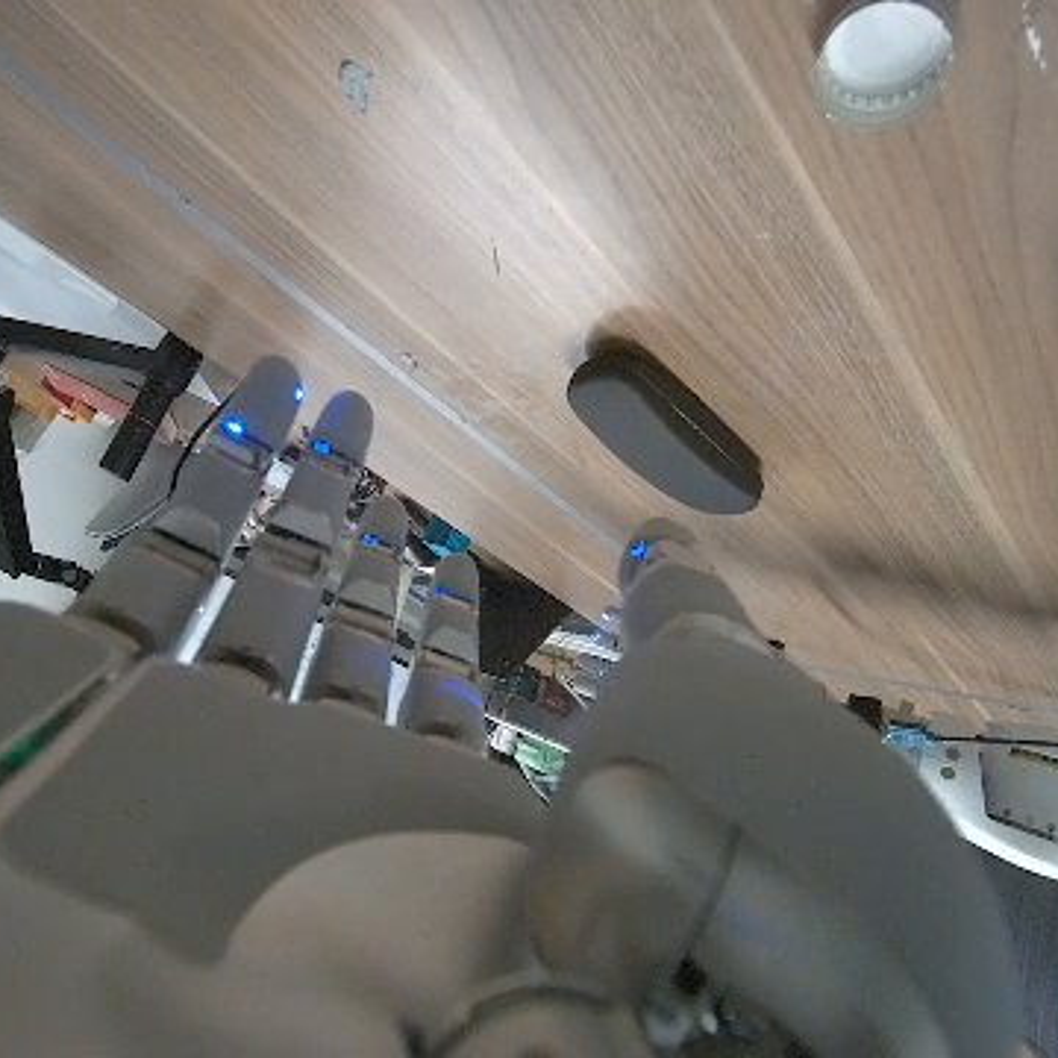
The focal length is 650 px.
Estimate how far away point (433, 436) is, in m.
0.65
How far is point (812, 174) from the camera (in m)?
0.26
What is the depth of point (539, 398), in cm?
49.6
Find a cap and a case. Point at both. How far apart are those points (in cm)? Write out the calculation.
Cap: at (886, 48), depth ≈ 20.2 cm
Case: at (662, 433), depth ≈ 40.6 cm
Difference across the image ≈ 7.8 cm
Depth difference = 40.6 - 20.2 = 20.4 cm
Distance = √(difference across the image² + depth difference²) = √(7.8² + 20.4²) = 21.8 cm
